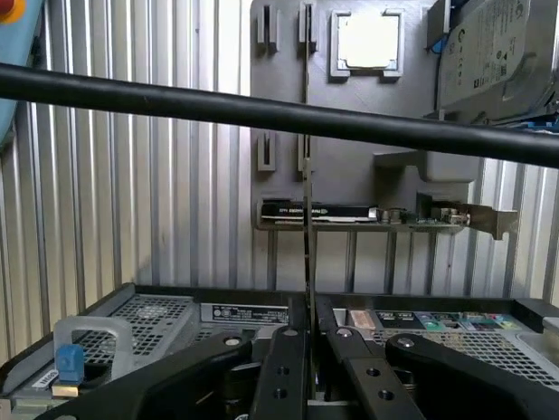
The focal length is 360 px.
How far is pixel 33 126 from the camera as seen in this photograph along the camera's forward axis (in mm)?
351

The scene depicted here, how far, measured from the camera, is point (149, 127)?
0.348 meters

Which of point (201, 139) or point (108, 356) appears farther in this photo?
point (201, 139)

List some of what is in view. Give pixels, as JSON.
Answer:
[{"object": "ram", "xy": [307, 176]}, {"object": "black cable", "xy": [263, 111]}]

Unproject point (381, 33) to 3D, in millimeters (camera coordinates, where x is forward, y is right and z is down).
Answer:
(311, 89, -155)

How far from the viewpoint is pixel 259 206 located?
295 mm

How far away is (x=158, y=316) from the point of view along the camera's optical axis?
1.040 feet

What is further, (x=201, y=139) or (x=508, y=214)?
(x=201, y=139)

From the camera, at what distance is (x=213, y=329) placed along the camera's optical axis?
13.43 inches

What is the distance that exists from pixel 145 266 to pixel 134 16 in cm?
24.3

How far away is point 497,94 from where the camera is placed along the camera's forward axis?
23.3 centimetres

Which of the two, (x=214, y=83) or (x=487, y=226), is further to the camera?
(x=214, y=83)

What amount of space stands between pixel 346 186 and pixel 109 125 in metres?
0.238

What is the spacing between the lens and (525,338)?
0.296 metres

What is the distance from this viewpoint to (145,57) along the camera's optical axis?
34.1cm

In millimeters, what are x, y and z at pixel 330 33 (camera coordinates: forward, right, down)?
(321, 46, -160)

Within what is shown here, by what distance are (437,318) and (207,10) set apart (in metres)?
0.360

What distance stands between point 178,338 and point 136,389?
0.222 m
